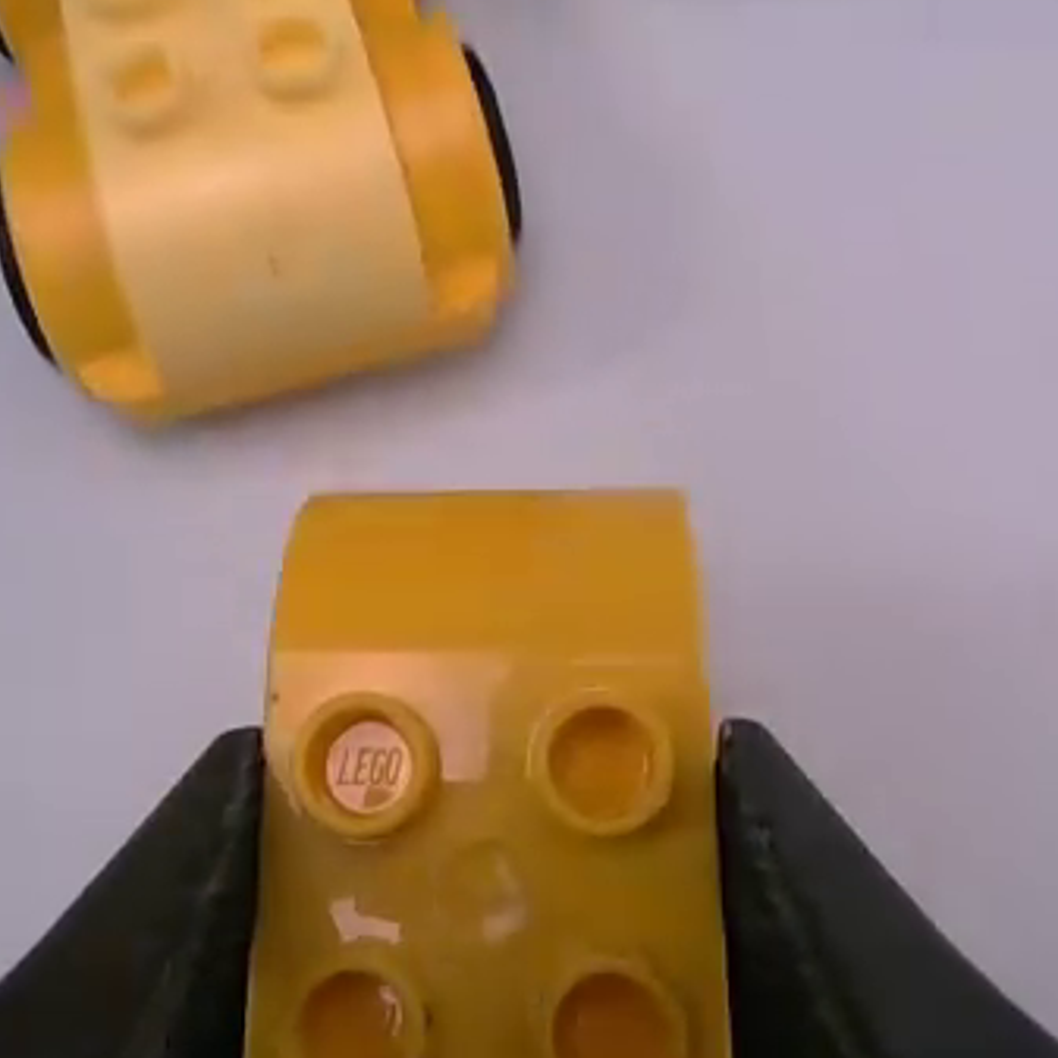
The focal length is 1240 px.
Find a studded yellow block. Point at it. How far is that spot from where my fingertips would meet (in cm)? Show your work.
Where the fingertips would meet: pixel (496, 798), depth ≈ 9.5 cm
Studded yellow block: pixel (488, 827), depth ≈ 8.3 cm
Ahead = object depth − fingertip depth = 8.3 − 9.5 = -1.2 cm
Right of the fingertips ≈ -0.1 cm
Down from the fingertips ≈ -0.3 cm
Distance = √(ahead² + right² + down²) = √((-1.2)² + (-0.1)² + (-0.3)²) = 1.2 cm
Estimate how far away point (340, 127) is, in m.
0.131
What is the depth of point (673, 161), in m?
0.175
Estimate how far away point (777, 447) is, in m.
0.158
